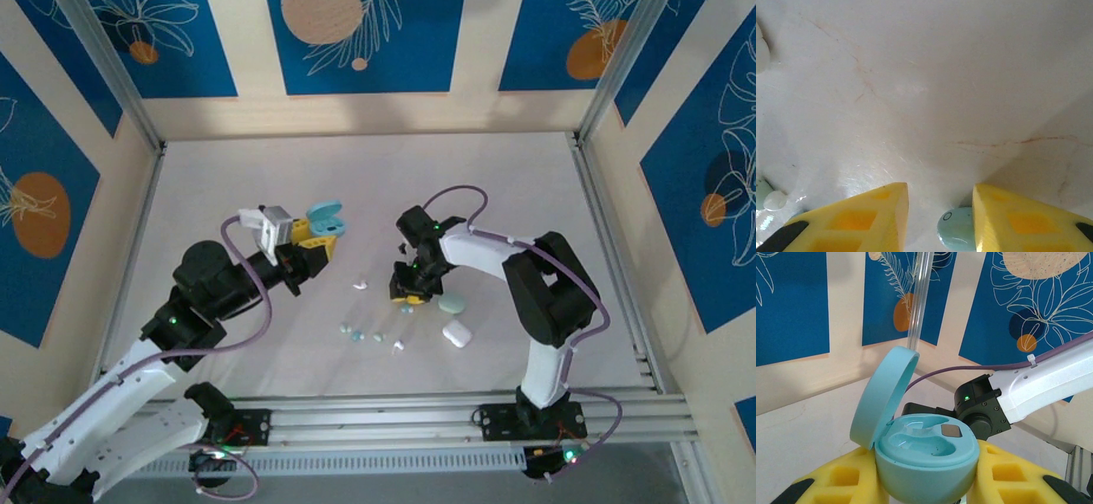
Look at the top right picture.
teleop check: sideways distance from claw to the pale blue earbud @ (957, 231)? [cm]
right: 0.6 cm
